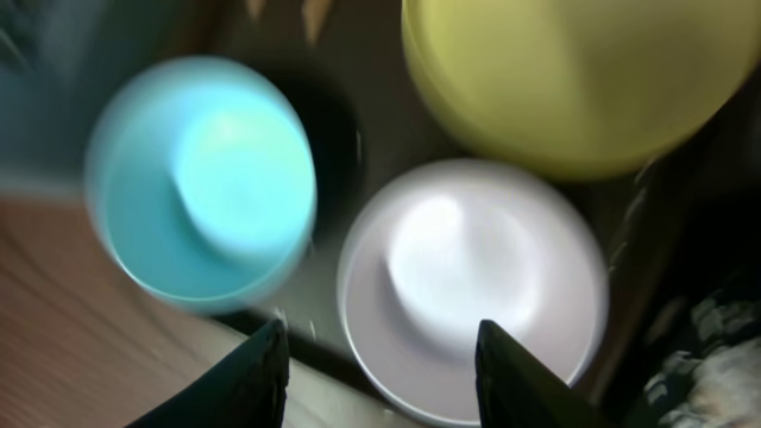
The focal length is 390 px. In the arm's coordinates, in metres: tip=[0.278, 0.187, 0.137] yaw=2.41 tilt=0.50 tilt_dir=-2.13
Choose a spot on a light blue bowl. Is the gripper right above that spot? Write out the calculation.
Light blue bowl: at (202, 189)
Spot straight below the gripper: (400, 285)
Gap right in the picture ≈ -0.129 m
Gap up in the picture ≈ 0.060 m
Picture right, in the arm's axes = (cos(yaw), sin(yaw)) = (cos(2.41), sin(2.41)) = (-0.744, 0.668)
Picture up, in the arm's axes = (-sin(yaw), cos(yaw)) = (-0.668, -0.744)
Move = gap right * picture right + gap up * picture up = -0.129 * (-0.744, 0.668) + 0.060 * (-0.668, -0.744) = (0.056, -0.131) m
Goal = tip + move = (0.278, 0.187) + (0.056, -0.131) = (0.334, 0.056) m
Distance to move = sqrt(0.056^2 + (-0.131)^2) = 0.142 m
Lined up (within 0.02 m)? 0.142 >= 0.02, so no
